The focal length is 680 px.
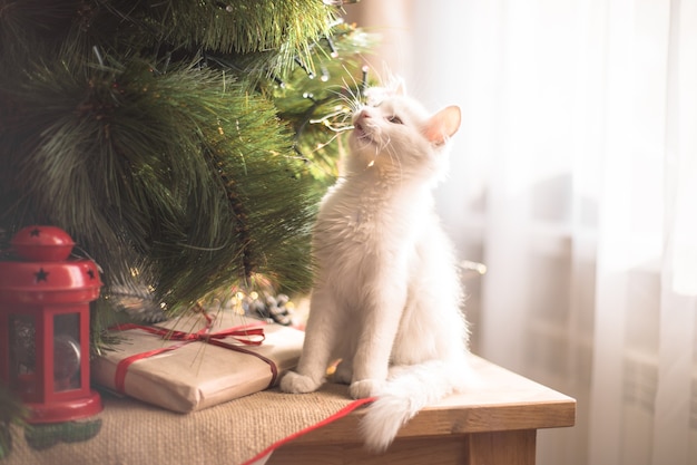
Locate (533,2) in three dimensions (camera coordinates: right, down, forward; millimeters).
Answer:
(370, -458, 1361)

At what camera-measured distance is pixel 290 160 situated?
2.59ft

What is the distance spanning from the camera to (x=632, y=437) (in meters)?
1.16

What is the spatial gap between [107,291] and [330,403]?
11.4 inches

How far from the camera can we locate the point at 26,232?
65 cm

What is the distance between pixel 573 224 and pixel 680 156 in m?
0.27

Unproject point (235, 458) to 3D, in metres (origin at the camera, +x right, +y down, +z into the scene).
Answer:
(-0.12, 0.24, 0.71)

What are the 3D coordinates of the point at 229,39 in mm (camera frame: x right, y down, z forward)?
(-134, -218, 771)

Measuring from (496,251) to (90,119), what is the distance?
1004 millimetres

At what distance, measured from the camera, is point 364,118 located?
87 cm

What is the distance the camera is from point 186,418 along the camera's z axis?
73cm

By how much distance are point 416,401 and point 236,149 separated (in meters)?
0.35

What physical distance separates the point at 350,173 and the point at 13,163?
424 mm

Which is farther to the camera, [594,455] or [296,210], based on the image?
[594,455]

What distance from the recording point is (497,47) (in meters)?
1.48

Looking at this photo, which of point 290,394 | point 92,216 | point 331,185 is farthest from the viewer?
point 331,185

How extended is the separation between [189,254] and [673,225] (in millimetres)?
744

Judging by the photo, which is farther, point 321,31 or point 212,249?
point 321,31

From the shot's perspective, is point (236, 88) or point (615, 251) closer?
point (236, 88)

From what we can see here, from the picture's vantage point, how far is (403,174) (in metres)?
0.88

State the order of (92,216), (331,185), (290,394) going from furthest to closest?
(331,185)
(290,394)
(92,216)

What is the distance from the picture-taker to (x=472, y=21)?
151 cm

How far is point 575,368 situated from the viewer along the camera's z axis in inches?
50.6
